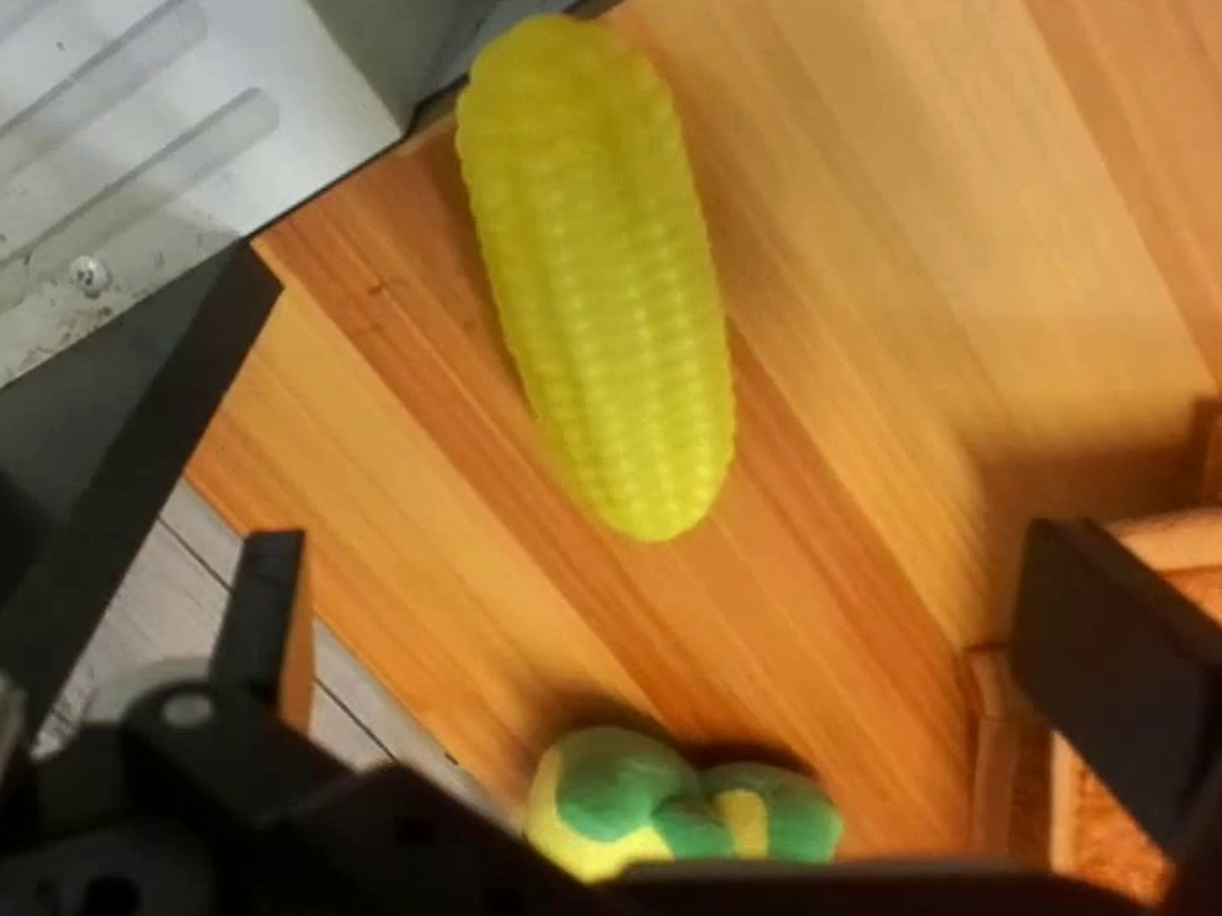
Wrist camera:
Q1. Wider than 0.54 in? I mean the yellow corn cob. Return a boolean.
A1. True

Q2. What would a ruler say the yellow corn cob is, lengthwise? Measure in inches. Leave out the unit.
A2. 3.4

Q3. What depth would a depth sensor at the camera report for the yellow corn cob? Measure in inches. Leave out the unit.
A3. 7.1

